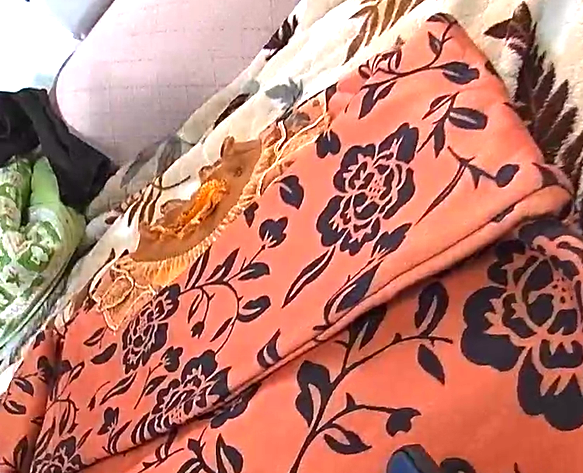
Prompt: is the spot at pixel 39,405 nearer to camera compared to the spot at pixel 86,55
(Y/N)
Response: Y

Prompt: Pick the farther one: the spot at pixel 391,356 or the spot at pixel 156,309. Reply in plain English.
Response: Of the spot at pixel 391,356 and the spot at pixel 156,309, the more distant from the viewpoint is the spot at pixel 156,309.

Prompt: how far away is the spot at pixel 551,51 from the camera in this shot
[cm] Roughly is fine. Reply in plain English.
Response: The scene depth at the spot at pixel 551,51 is 22 centimetres.

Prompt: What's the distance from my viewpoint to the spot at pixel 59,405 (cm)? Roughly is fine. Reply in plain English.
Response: Along the camera's viewing axis, the spot at pixel 59,405 is 38 centimetres out.

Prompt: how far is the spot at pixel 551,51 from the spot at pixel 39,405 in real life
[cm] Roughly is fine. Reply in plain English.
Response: distance from the spot at pixel 39,405 to the spot at pixel 551,51 is roughly 50 centimetres

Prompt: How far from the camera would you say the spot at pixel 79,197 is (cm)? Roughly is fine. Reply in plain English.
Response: The distance from the camera to the spot at pixel 79,197 is 62 centimetres.

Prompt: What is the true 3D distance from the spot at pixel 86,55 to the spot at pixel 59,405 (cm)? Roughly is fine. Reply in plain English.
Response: The spot at pixel 86,55 and the spot at pixel 59,405 are 46 centimetres apart.

